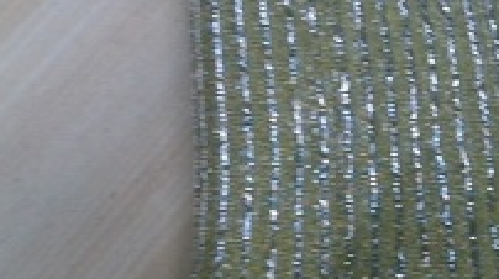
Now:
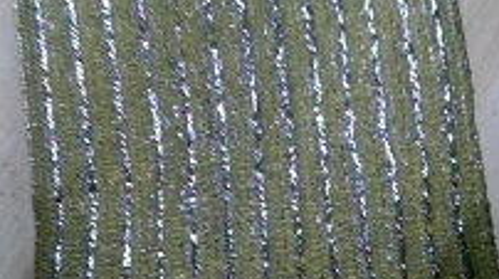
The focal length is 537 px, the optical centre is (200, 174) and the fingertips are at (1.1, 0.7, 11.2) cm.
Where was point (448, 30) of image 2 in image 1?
out of view
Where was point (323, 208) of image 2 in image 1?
[415, 192]
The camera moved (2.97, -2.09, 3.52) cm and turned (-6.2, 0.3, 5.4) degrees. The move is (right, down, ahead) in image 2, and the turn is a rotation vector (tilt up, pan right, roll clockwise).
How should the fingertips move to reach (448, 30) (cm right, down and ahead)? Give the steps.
Match in image 1: out of view, so can't triangulate
Depth ≈ 11.8 cm
Right of the camera = (x - centre x) × depth / focal length = (448 - 200) × 11.8 / 537 = 5.4 cm
Down from the camera = (y - centre y) × depth / focal length = (30 - 174) × 11.8 / 537 = -3.2 cm
From the fingertips = (right, down, depth) - fingertips = (5.4, -3.2, 11.8) - (1.1, 0.7, 11.2) = (4.3, -3.9, 0.6) cm
If I closed now, would that point be between the fingertips? no
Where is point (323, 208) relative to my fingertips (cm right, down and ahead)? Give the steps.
Match in image 1: (415, 192)
Lens distortion: small
Without the rotation = (415, 192) rotated by (6.2, -0.3, -5.4) degrees = (411, 114)
Parallax in y = 114 - 208 = -94 px
Pixels from centre = 114 - 174 = -60 px
Depth = (focal length × move down - pixels from centre × move ahead) / parallax = (537 × (-2.09) - (-60) × 3.52) / (-94) = (-1122.33 - (-211.2)) / (-94) = -911.13 / (-94) = 9.7 cm
Right of the camera = (x - centre x) × depth / focal length = (323 - 200) × 9.7 / 537 = 2.2 cm
Down from the camera = (y - centre y) × depth / focal length = (208 - 174) × 9.7 / 537 = 0.6 cm
From the fingertips = (right, down, depth) - fingertips = (2.2, 0.6, 9.7) - (1.1, 0.7, 11.2) = (1.1, -0.1, -1.5) cm
If I closed now, would that point be between the fingertips? yes
